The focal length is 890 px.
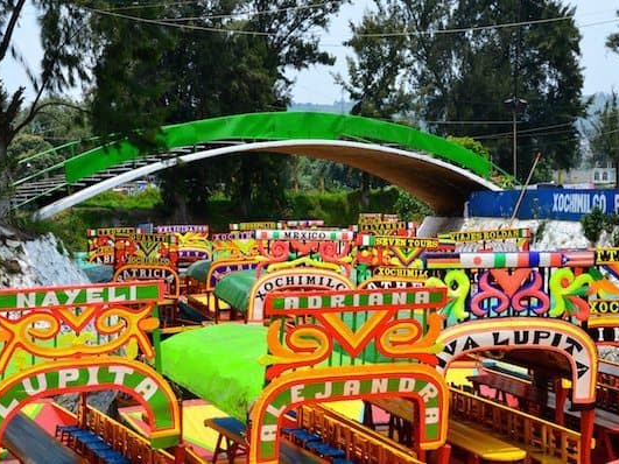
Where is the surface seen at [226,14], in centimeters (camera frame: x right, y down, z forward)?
(-435, -1142, 4655)

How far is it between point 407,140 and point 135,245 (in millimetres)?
20219

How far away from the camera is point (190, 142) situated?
33.1m

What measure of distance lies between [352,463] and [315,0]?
47421mm

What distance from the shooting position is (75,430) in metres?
9.50

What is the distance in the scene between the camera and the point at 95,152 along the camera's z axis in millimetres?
28932

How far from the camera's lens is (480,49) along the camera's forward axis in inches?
2559

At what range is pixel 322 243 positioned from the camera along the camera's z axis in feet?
51.0

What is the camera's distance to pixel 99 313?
263 inches

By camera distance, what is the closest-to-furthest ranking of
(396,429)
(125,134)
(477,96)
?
(396,429) → (125,134) → (477,96)

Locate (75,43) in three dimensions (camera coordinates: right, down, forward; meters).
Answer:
(-4.98, -4.00, 18.81)

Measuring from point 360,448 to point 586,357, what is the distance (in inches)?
88.5

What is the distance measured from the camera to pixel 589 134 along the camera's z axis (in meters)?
68.6

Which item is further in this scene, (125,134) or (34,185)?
(34,185)

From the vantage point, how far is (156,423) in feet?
22.4

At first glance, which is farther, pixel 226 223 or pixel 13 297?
pixel 226 223

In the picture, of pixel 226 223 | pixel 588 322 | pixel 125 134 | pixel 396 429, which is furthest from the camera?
pixel 226 223

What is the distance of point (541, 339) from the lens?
793cm

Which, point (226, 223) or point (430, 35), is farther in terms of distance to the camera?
point (430, 35)

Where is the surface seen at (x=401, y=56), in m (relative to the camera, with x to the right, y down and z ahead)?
(6.07, -11.56, 58.53)

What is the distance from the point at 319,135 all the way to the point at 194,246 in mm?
13715

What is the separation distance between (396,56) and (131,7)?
40.6 m

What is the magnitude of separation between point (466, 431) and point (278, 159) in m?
40.8
